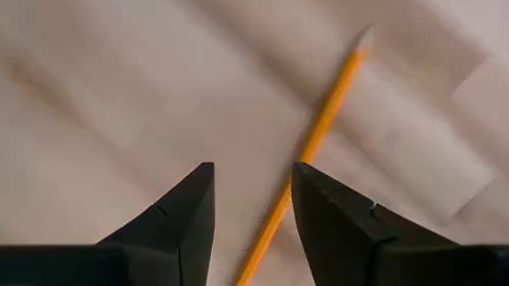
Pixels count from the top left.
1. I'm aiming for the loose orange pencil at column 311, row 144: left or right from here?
right
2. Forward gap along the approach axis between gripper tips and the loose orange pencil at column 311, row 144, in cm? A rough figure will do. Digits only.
7
